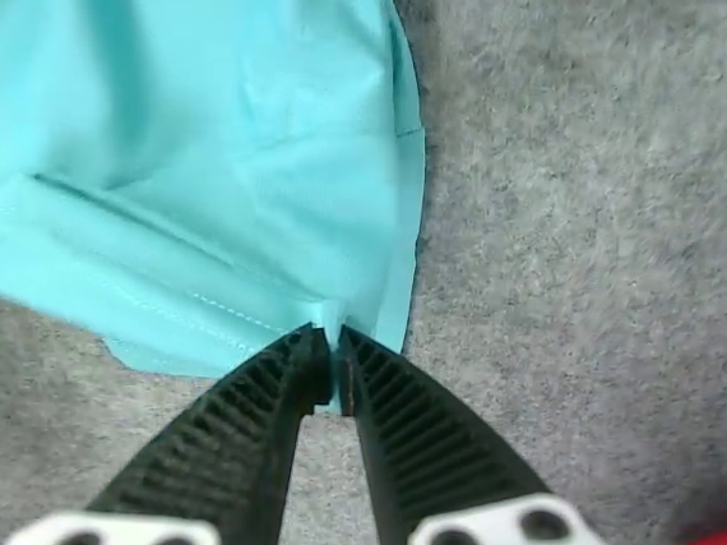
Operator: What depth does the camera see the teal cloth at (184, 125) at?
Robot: 18.1 cm
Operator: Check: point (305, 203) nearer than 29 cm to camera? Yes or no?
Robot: yes
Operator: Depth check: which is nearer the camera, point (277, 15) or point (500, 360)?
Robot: point (277, 15)
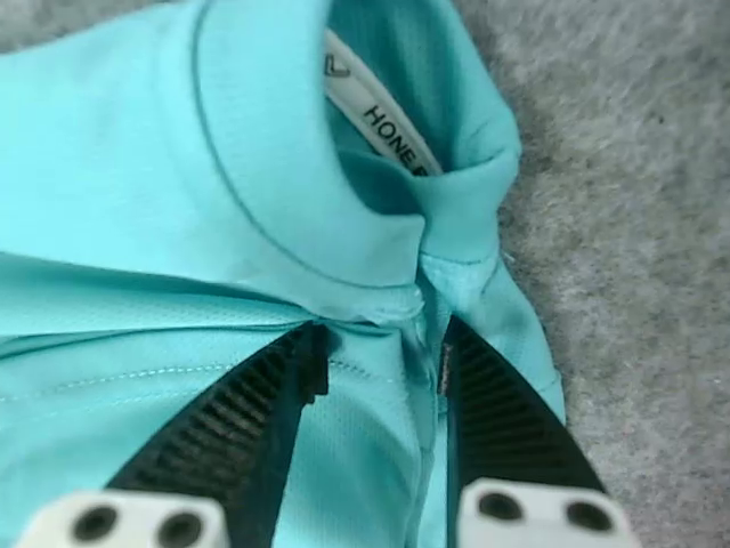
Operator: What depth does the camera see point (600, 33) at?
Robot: 9.6 cm
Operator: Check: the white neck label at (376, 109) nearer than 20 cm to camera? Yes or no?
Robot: yes
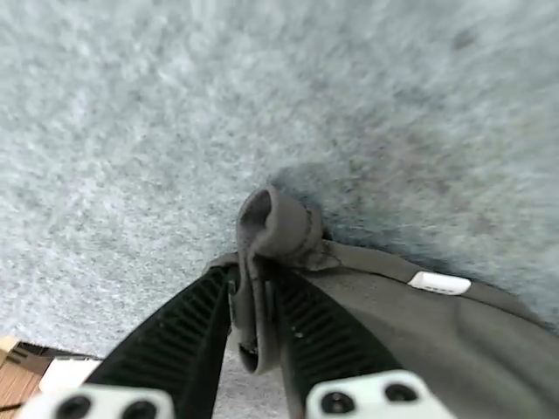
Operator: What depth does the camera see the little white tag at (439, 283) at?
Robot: 12.7 cm
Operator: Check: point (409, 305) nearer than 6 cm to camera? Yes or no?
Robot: no
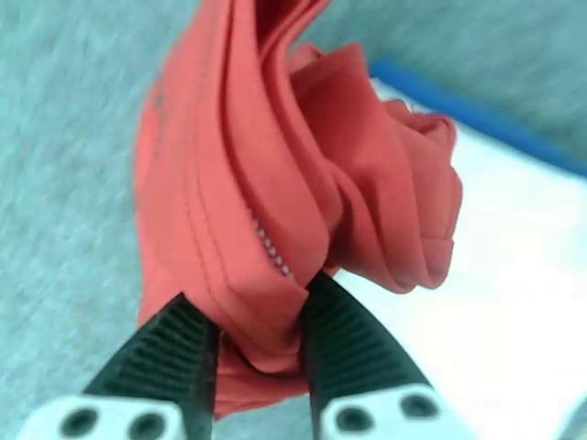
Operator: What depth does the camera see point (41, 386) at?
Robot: 27.7 cm
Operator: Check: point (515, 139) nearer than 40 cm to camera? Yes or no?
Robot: yes
